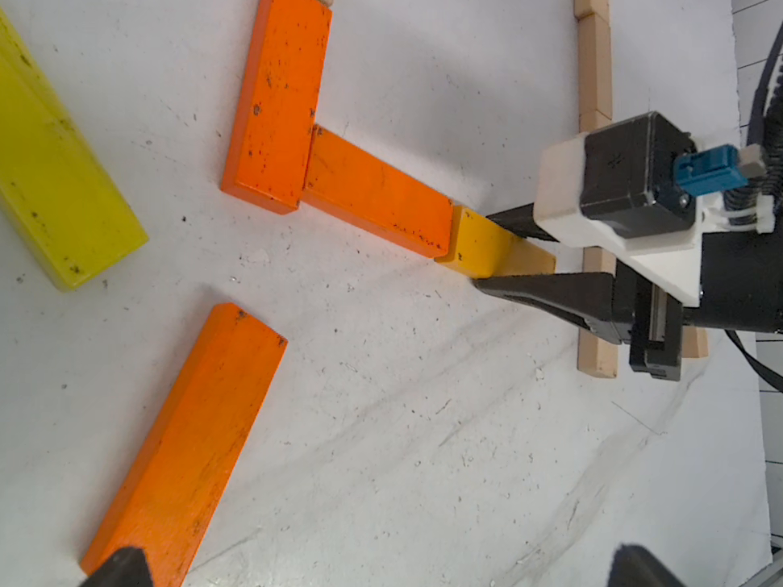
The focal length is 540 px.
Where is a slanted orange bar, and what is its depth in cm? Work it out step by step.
Pixel: (181, 470)
Opposite edges: (150, 432), (229, 474)
Span in the image = sqrt((229 - 150)^2 + (474 - 432)^2) = 89 px
Real span ≈ 3.0 cm
Depth = focal length * real span / span in the image = 540 * 3.0 / 89 = 18.2 cm
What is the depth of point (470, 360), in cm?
29.8
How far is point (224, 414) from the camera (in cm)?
18.8
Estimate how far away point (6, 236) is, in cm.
16.2
